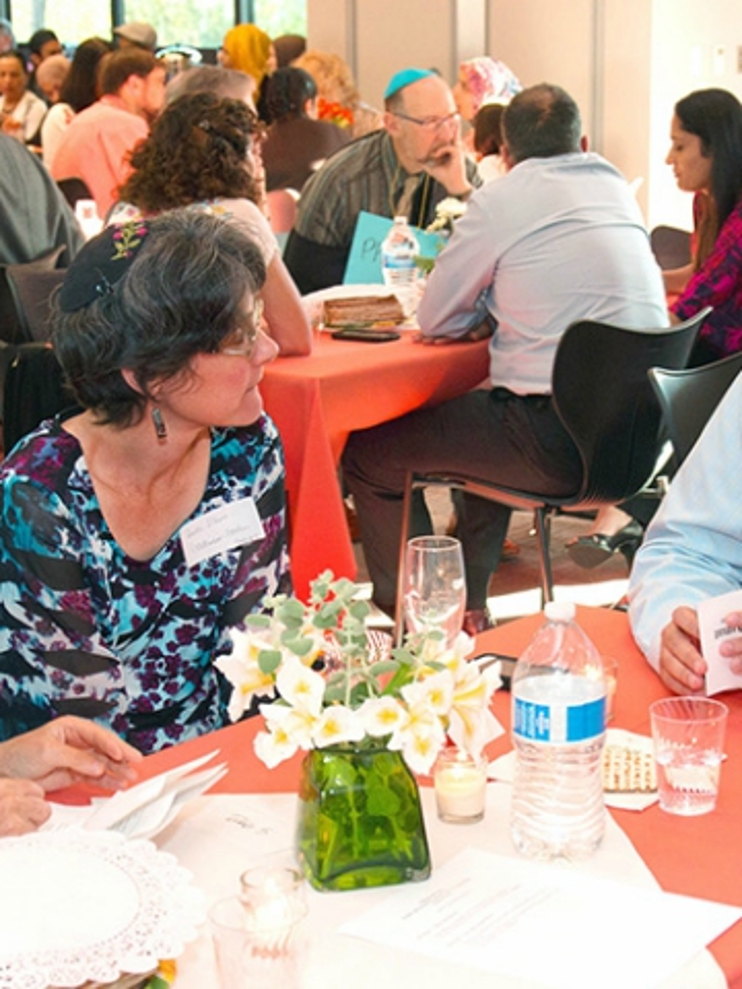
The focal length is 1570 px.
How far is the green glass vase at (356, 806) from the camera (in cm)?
144.6
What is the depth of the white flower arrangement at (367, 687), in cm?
140.3
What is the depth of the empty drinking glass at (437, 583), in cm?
211.9
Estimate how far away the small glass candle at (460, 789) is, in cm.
159.2
